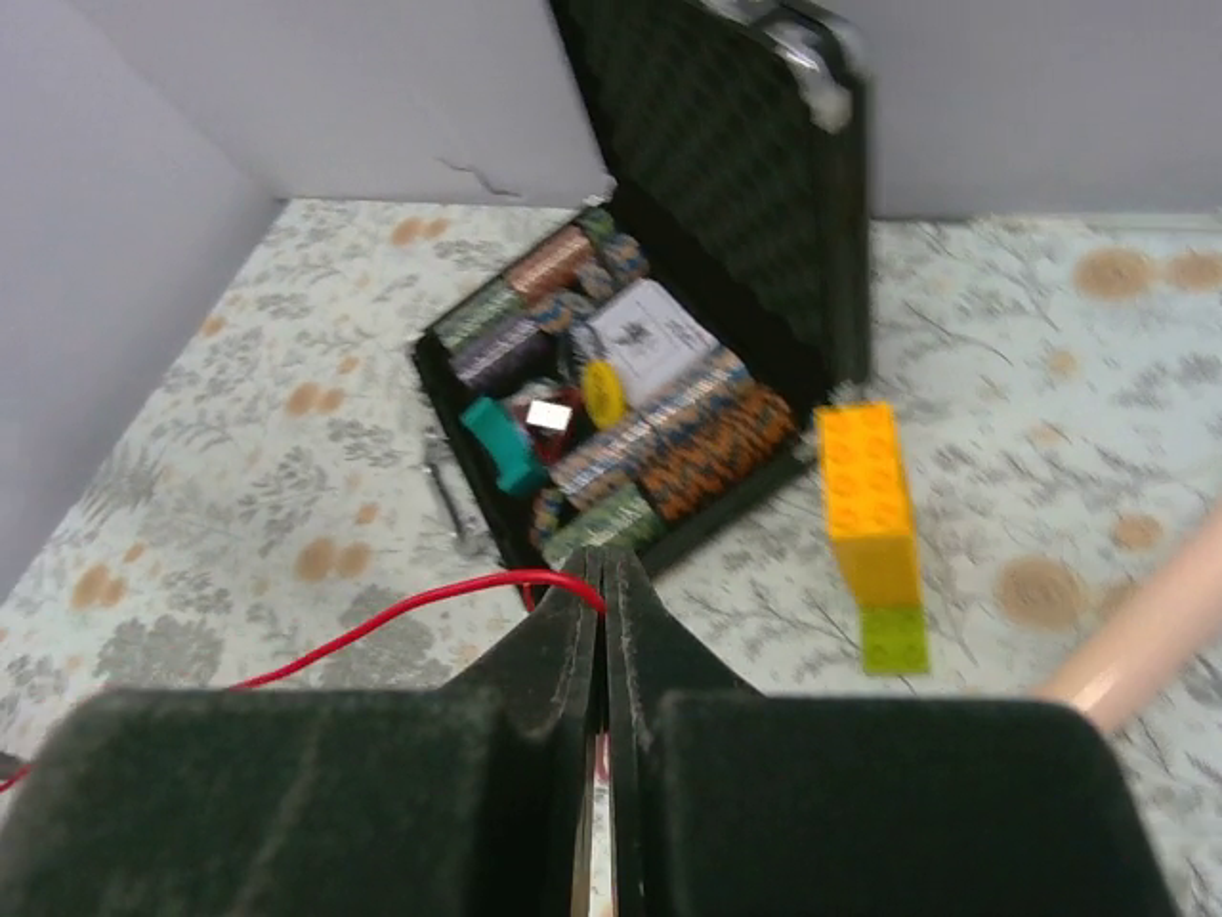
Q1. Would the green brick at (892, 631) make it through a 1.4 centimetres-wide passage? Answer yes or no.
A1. no

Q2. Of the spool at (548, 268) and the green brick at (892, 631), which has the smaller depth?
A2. That's the green brick.

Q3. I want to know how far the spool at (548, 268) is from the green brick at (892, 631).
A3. Roughly 36.1 centimetres.

